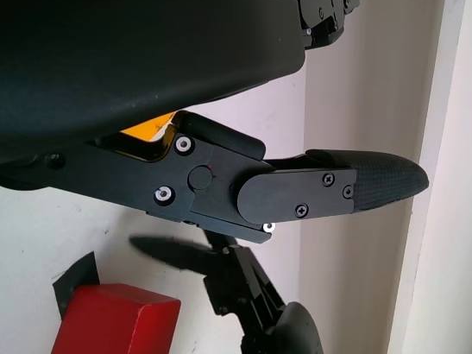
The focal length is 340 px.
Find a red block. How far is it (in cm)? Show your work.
Position in the image: (116, 319)
Opposite edges: (64, 319), (176, 319)
Span in pixels = 176 - 64 = 112 px
Real span ≈ 5.8 cm
Depth = focal length × real span / span in pixels = 340 × 5.8 / 112 = 17.6 cm
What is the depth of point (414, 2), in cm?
45.1
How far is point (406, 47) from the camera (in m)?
0.472
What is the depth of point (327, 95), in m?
0.524
